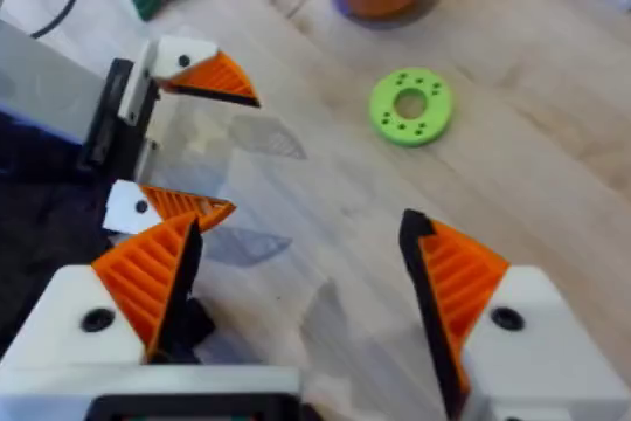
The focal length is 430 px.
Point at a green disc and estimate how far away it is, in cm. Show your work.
Pixel: (408, 132)
Edges: (369, 107), (452, 107)
Apparent span = 452 - 369 = 83 px
True span ~ 8.8 cm
Depth = focal length * true span / apparent span = 430 * 8.8 / 83 = 45.6 cm
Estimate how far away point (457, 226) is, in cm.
45.4
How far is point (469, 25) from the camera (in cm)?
49.5
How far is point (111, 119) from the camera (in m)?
0.340
